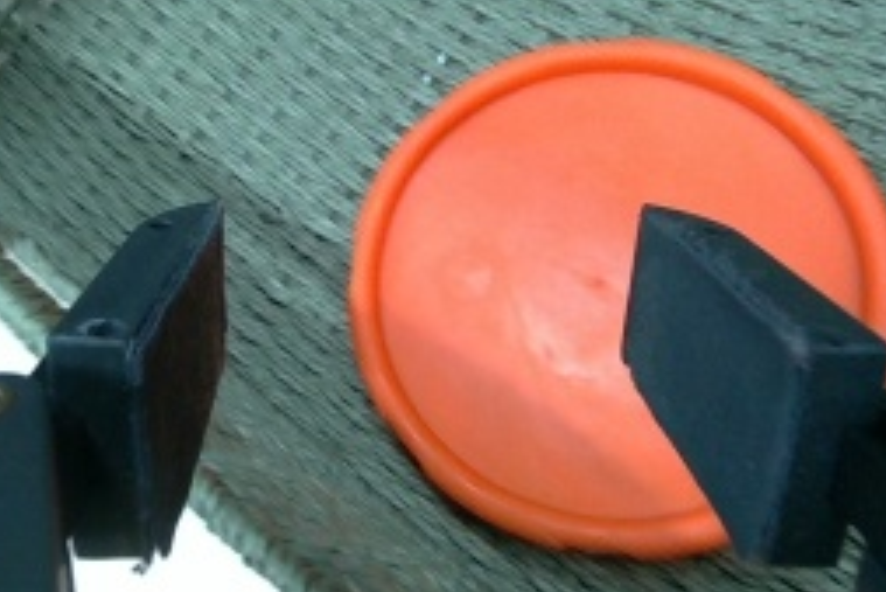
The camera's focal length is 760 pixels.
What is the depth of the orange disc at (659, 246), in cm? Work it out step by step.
Real span: about 14.6 cm
Edge pixels: (428, 474), (803, 106)
Span in the image = sqrt((803 - 428)^2 + (474 - 106)^2) = 525 px
Distance from the camera = focal length * real span / span in the image = 760 * 14.6 / 525 = 21.1 cm
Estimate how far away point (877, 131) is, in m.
0.223
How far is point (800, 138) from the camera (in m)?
0.210
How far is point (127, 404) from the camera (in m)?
0.069
